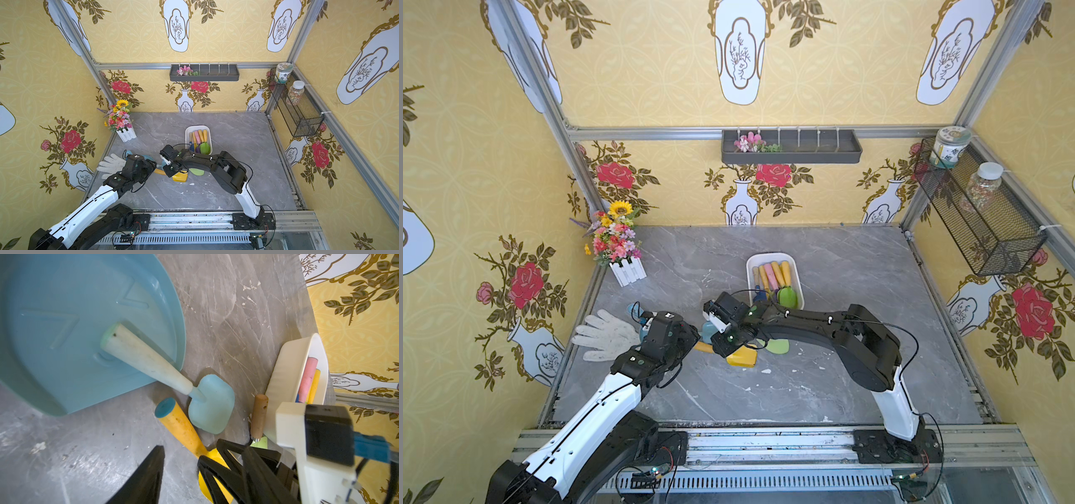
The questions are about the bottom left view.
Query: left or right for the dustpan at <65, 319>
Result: My answer: left.
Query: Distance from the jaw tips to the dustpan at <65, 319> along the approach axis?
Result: It's 2.2 in.
